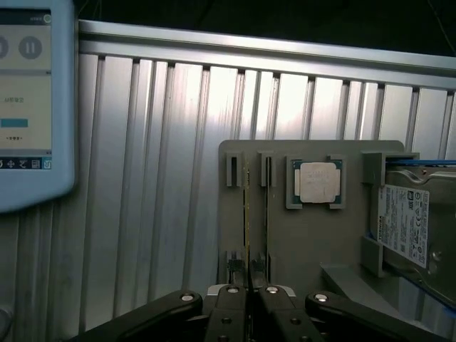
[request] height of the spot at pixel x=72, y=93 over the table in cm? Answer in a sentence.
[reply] Its height is 2.9 cm.
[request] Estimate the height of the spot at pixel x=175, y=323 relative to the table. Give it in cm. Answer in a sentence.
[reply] It's 23.2 cm up.
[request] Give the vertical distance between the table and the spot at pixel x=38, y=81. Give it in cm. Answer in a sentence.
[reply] Its height is 3.2 cm.
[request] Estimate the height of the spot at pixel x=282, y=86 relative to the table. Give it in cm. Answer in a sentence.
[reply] It's 0.0 cm up.
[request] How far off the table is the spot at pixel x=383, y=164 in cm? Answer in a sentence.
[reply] Its height is 4.3 cm.
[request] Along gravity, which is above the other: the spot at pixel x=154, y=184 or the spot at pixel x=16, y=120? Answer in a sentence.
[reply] It's the spot at pixel x=16, y=120.
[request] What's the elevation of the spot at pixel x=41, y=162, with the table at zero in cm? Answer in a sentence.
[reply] It's 3.3 cm up.
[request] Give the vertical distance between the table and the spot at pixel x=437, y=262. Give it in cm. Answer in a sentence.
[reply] It's 11.3 cm up.
